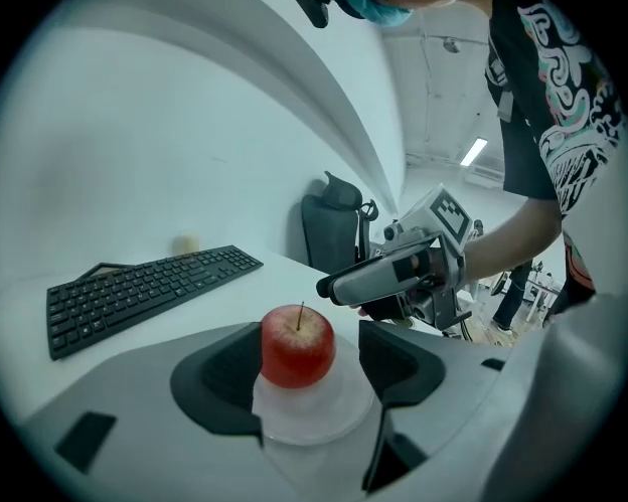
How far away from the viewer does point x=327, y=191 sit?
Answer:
Approximately 0.722 metres.
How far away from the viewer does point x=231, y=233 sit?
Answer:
Approximately 0.463 metres.
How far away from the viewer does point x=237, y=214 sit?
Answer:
Approximately 0.460 metres.
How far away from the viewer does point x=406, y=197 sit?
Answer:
Approximately 3.928 metres.
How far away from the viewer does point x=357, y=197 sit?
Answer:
Approximately 0.901 metres.
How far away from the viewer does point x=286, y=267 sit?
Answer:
Approximately 0.464 metres.
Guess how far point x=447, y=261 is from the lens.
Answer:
I'd estimate 0.121 metres.
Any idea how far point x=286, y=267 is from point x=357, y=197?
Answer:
Around 0.683 metres.
